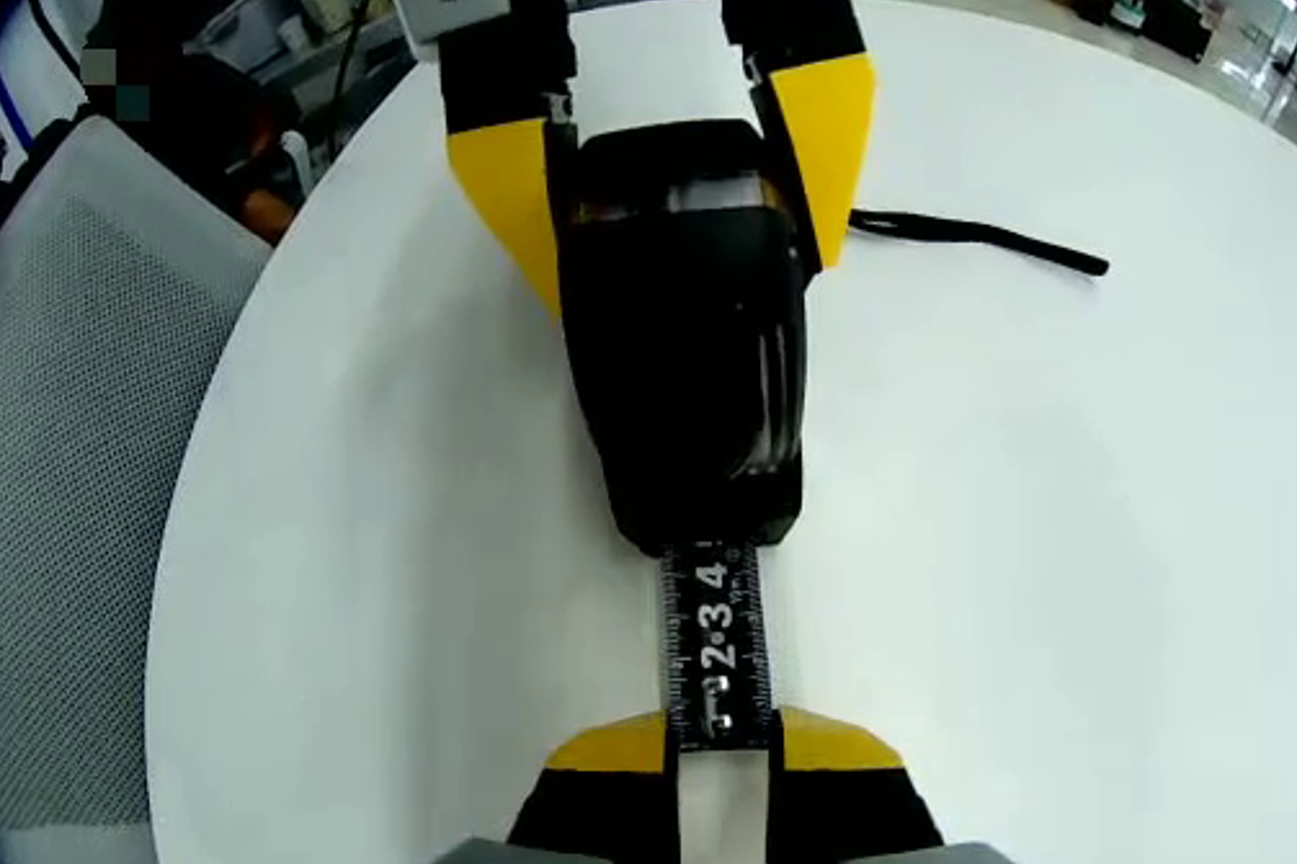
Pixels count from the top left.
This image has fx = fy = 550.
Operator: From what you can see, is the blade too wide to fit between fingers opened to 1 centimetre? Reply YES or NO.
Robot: YES.
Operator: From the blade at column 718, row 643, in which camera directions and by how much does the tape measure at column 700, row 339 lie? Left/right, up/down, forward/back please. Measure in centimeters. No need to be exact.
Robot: 0 centimetres to the left; 6 centimetres up; 3 centimetres back.
